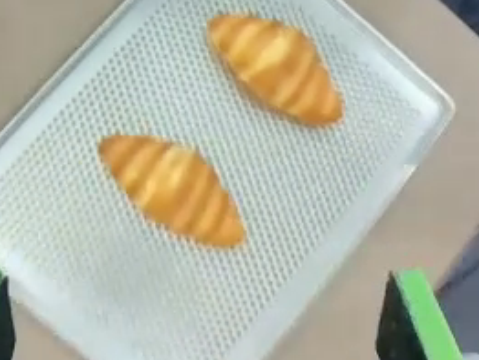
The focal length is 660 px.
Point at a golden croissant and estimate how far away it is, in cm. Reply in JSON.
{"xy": [172, 185], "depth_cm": 53.8}
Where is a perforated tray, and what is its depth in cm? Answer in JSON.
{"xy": [172, 315], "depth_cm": 56.2}
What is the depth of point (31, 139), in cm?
57.7
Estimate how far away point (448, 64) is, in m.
0.646
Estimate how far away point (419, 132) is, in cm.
62.5
